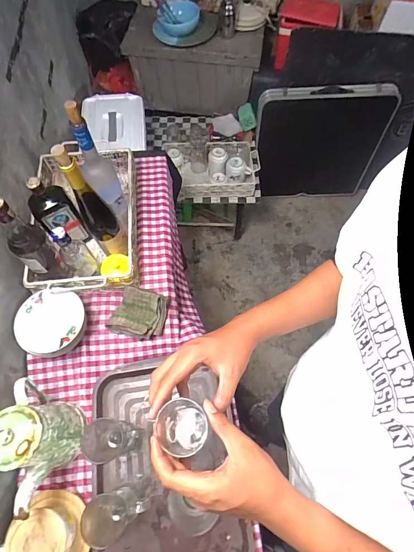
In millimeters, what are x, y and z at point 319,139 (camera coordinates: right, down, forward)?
(596, -723, 1692)

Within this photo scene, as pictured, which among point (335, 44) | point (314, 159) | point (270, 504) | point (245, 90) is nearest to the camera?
point (270, 504)

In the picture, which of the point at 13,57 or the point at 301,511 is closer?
the point at 301,511

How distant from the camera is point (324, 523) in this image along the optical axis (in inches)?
12.30

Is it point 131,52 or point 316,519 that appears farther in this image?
point 131,52

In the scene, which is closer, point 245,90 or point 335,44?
point 335,44

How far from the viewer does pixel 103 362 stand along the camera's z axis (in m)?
0.765

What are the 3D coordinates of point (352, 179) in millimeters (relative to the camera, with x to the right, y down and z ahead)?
(874, -579, 1927)

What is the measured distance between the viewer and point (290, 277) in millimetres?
1719

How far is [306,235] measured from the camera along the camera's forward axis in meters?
1.829

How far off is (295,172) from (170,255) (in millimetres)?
1305

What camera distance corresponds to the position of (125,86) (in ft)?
5.863

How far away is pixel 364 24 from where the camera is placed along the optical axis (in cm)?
145.6

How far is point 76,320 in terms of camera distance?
2.388 ft

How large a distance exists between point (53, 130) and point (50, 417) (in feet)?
3.298

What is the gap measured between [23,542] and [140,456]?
0.241 meters

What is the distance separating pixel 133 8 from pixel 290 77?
0.894 metres

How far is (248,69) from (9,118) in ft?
3.576

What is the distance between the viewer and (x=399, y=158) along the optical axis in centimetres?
175.5

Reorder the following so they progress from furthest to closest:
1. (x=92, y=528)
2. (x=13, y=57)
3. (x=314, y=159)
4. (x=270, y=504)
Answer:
1. (x=314, y=159)
2. (x=13, y=57)
3. (x=92, y=528)
4. (x=270, y=504)

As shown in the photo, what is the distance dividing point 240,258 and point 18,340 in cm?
124.6

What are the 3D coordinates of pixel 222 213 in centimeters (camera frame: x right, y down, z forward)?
(8.9, -36.0, 185.3)

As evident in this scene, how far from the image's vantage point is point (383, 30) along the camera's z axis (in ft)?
4.214
